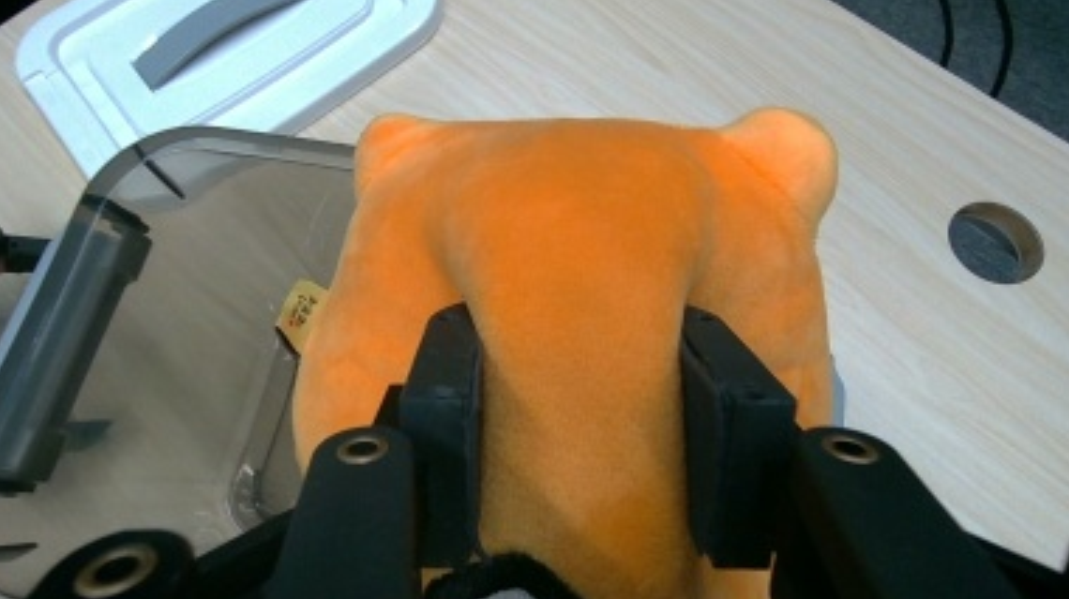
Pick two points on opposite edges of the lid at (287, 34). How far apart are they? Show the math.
Physical span ≈ 25.4 cm
Edges: (30, 90), (437, 2)
Span in pixels = √((437 − 30)² + (90 − 2)²) = 416 px
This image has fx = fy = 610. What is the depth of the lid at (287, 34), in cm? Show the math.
Depth = focal length × physical span ÷ span in pixels = 610 × 25.4 ÷ 416 = 37.2 cm
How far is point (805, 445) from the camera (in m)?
0.071
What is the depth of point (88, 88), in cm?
36.9
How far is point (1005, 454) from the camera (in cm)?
29.7
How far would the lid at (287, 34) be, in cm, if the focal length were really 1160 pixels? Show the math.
Depth = focal length × physical span ÷ span in pixels = 1160 × 25.4 ÷ 416 = 70.8 cm
